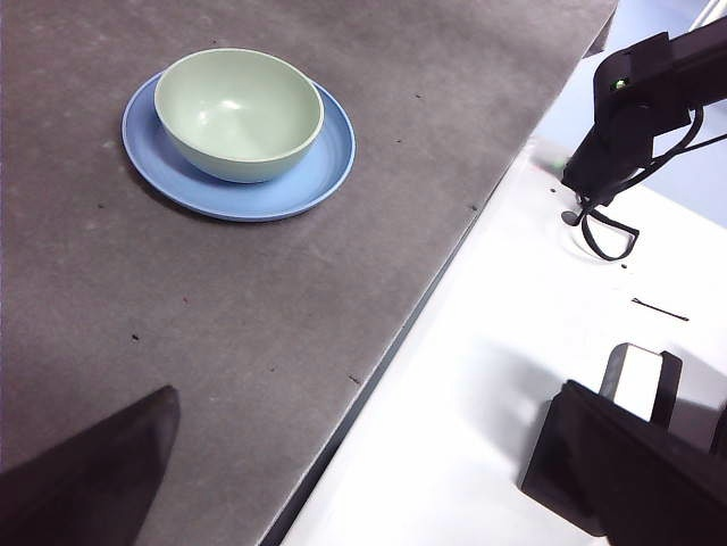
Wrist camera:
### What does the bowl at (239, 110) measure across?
It's about 0.136 metres across.

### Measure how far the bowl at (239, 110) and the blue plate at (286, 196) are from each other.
Just about 0.102 metres.

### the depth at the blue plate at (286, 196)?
The camera is 0.458 metres from the blue plate at (286, 196).

